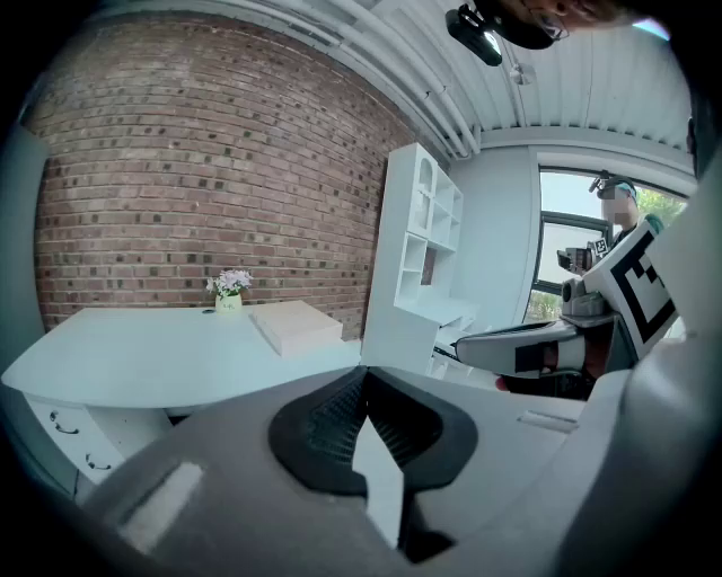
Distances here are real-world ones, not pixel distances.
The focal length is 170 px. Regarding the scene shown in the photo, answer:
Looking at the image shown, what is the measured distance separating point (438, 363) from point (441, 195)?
4.814 feet

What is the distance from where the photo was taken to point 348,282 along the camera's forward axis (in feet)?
3.979

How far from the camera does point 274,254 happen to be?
840 millimetres

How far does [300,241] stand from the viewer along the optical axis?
0.921 m

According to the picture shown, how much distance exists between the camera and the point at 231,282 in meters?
0.611

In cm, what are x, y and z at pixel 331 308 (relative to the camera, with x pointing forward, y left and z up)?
(116.3, 21.6, -15.9)

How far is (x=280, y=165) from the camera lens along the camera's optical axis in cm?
73.5

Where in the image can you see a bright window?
[561, 231]

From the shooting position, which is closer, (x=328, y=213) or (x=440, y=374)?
(x=328, y=213)

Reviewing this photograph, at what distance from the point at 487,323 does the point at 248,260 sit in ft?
7.000

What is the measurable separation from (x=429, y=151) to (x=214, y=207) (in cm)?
206.7

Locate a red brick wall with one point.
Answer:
(170, 170)

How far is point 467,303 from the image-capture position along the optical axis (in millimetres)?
1519

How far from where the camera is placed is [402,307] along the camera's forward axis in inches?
43.68

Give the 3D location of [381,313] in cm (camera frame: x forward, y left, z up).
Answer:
(121.0, -14.2, -20.6)

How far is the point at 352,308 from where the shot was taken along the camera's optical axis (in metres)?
1.294

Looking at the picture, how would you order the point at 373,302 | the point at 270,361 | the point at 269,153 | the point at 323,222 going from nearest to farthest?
the point at 270,361 < the point at 269,153 < the point at 323,222 < the point at 373,302

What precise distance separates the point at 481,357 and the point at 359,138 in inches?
55.65

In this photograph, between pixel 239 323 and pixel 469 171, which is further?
pixel 469 171
